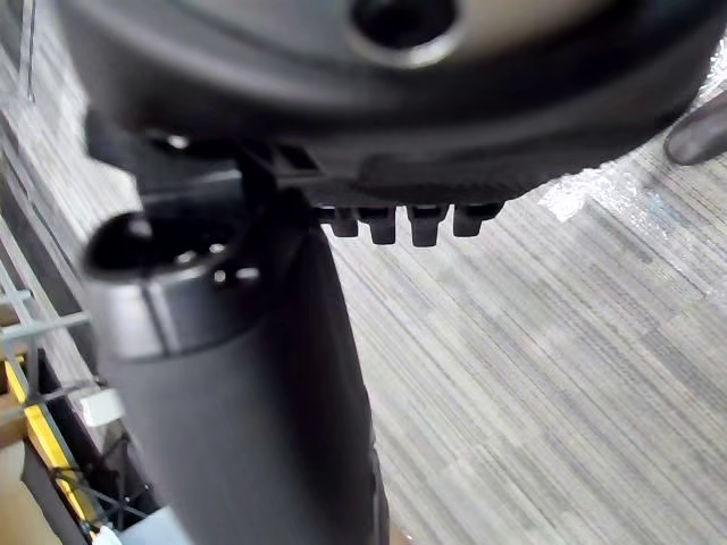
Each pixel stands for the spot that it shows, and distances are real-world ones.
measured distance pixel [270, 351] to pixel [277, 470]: 2 centimetres
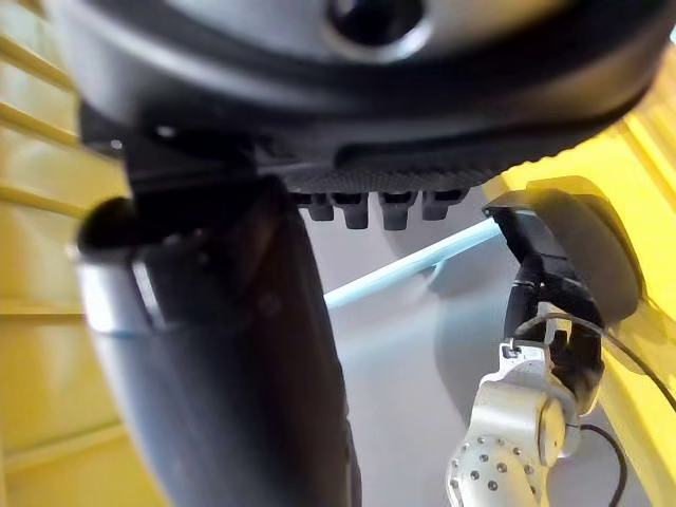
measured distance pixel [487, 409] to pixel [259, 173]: 27 centimetres
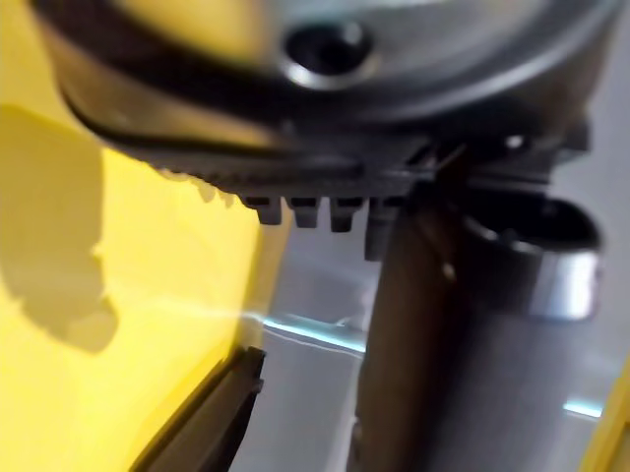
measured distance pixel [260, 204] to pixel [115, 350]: 11 centimetres
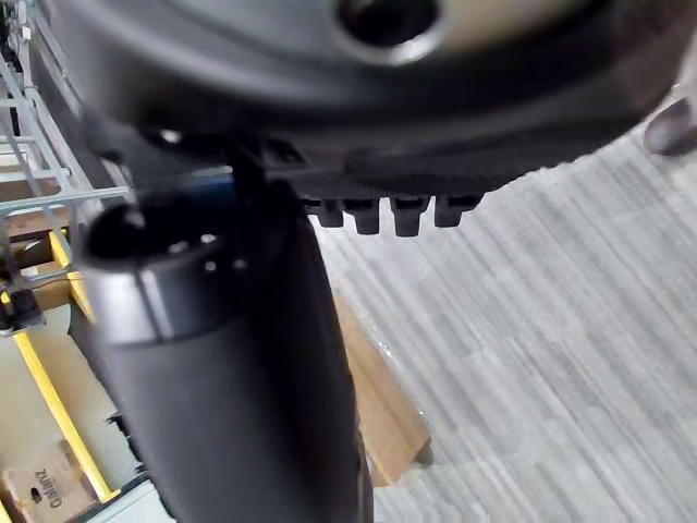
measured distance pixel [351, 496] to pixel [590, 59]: 9 centimetres
